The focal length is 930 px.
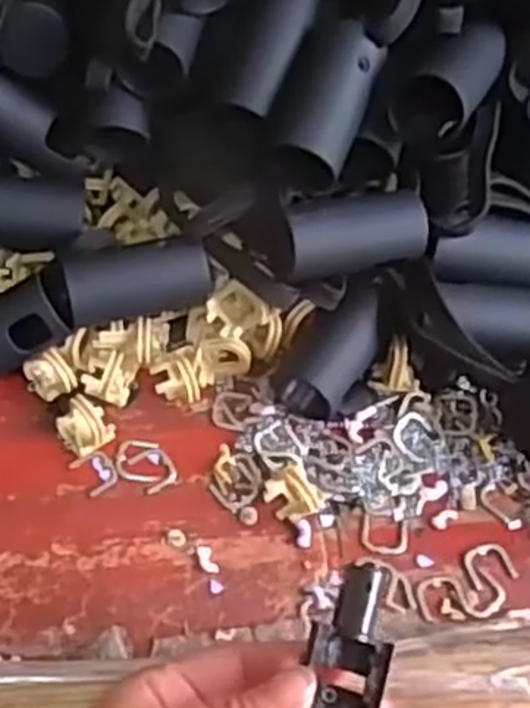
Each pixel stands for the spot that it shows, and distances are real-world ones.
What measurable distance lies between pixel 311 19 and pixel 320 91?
4.0 cm

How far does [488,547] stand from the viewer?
0.400 m

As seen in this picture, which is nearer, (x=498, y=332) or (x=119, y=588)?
(x=119, y=588)

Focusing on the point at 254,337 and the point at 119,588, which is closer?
the point at 119,588

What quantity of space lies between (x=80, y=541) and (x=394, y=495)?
13.6cm

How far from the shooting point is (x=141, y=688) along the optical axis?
291 mm

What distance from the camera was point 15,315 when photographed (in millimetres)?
383

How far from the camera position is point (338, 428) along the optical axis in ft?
1.376

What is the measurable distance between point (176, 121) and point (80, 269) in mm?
80

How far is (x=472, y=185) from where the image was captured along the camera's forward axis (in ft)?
1.322

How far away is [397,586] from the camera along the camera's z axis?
387 mm

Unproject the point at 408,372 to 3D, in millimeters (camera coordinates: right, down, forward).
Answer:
(64, 9, 428)

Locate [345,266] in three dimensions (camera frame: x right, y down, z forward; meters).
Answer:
(0.033, -0.036, 0.394)

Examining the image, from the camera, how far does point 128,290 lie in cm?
38.9

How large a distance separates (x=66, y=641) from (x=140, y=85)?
234 millimetres

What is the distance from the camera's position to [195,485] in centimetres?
40.1

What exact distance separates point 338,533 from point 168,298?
0.407 feet

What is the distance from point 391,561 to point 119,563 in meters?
0.114

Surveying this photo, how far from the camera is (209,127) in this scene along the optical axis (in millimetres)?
401

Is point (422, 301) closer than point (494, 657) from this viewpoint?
No

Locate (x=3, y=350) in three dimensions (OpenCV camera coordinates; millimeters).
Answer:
(-112, -2, 389)
